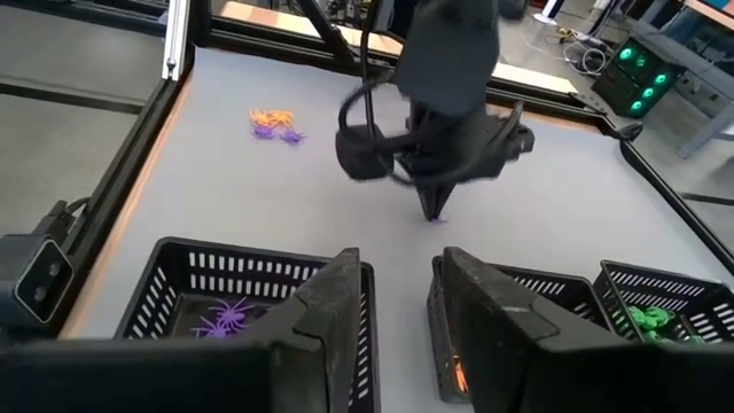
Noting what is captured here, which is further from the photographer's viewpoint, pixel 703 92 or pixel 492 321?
pixel 703 92

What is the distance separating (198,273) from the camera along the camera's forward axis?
0.923 feet

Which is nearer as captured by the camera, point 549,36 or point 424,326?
point 424,326

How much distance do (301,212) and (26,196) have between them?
1275mm

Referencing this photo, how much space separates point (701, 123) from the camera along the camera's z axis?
3103mm

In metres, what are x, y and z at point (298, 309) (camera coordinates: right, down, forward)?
(-0.012, 0.018, 0.069)

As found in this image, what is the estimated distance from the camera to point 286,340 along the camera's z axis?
0.058 metres

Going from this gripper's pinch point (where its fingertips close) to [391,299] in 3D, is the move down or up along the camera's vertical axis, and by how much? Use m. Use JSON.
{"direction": "down", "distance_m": 0.064}

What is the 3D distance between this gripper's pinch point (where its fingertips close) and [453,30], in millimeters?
164

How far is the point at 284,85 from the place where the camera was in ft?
1.742

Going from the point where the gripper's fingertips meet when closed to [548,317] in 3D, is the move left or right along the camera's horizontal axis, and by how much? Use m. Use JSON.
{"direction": "right", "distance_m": 0.022}

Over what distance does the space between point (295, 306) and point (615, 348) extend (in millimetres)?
50

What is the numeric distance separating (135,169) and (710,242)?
72.6cm

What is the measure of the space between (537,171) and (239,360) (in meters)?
0.580

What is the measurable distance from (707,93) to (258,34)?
3777 mm

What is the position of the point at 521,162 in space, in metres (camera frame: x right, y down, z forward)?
(0.230, -0.068, 0.553)

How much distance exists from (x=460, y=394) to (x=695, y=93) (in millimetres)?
3964

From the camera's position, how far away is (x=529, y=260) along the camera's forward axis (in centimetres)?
41.7

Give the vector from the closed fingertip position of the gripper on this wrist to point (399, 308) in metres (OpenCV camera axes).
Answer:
(0.019, 0.071, 0.226)

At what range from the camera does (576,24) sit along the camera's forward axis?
4385 millimetres

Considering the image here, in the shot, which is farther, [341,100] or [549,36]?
[549,36]

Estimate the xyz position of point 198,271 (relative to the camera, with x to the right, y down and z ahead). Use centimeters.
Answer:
(-12.5, 4.7, 28.0)

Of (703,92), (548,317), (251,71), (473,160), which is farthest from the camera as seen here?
(703,92)

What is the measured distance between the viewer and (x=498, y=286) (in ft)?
0.259

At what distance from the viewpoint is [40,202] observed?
3.832 ft

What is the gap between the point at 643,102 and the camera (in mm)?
3115

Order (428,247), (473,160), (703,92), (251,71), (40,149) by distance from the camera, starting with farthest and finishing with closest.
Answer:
(703,92) > (40,149) > (251,71) > (428,247) > (473,160)
